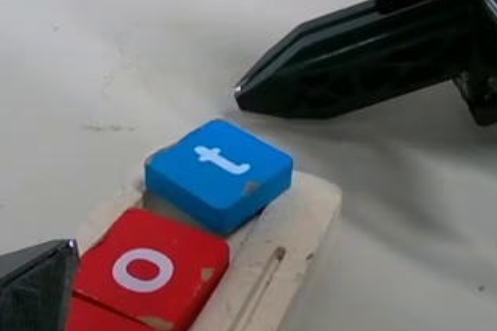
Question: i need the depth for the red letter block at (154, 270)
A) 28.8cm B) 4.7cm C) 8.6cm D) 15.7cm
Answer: D

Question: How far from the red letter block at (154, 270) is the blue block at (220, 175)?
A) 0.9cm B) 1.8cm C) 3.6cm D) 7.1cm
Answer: C

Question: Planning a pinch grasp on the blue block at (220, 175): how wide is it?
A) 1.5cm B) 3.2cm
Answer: B

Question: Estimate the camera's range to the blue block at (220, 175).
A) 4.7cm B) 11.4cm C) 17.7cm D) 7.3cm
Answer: C

